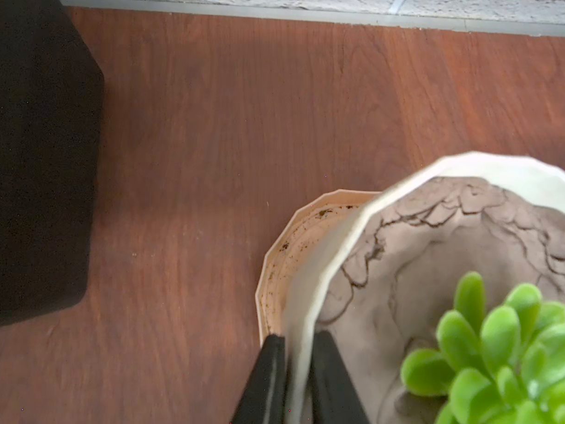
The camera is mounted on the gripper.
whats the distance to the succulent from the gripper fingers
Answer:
2.7in.
